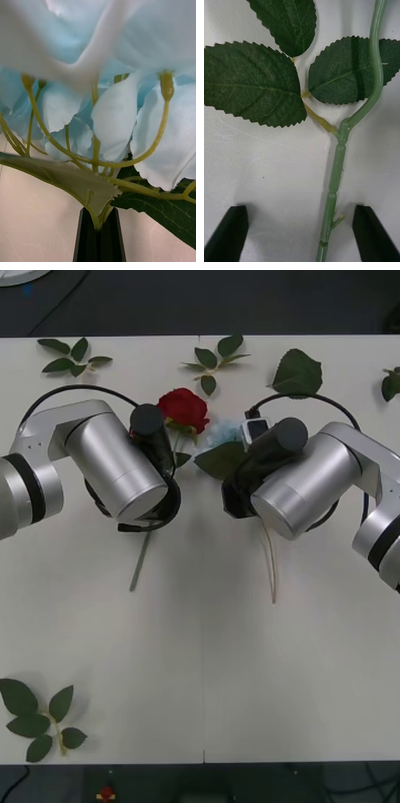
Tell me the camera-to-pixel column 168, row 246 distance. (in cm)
Roughly 10.8 cm.
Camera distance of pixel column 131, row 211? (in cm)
I'd say 11.1 cm.
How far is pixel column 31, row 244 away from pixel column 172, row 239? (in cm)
It's about 10.1 cm.
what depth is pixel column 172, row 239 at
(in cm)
It's 10.8 cm away.
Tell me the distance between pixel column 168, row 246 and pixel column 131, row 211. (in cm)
Around 3.5 cm.
